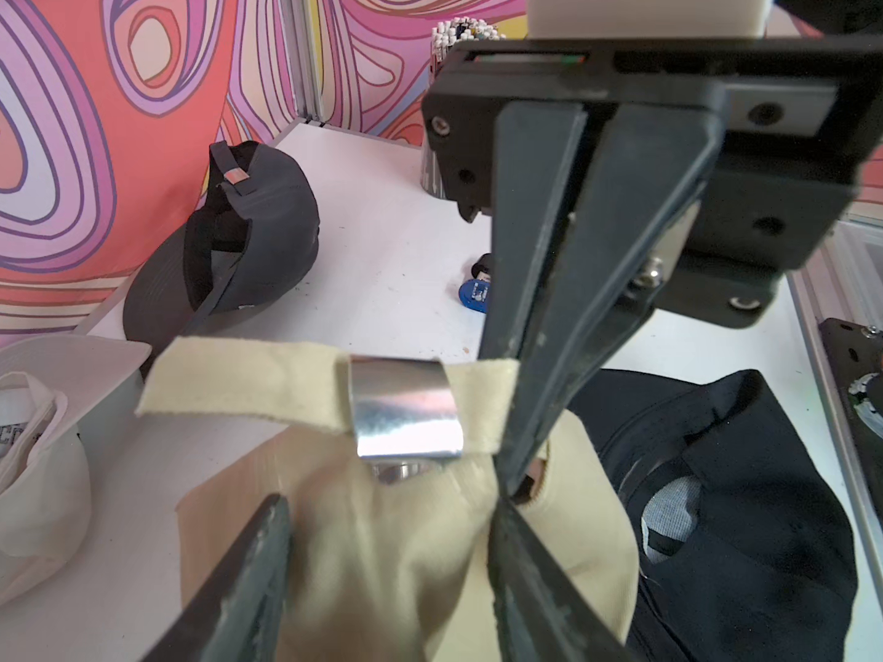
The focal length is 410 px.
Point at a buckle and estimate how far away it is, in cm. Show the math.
Position in the image: (403, 413)
Edge pixels: (351, 425), (453, 397)
Size in the image = √((453 − 351)² + (425 − 397)²) = 106 px
Real size ≈ 2.1 cm
Distance = focal length × real size / size in the image = 410 × 2.1 / 106 = 8.1 cm
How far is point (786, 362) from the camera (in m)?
0.41
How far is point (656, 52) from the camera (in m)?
0.10
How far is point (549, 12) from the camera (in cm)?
10.5
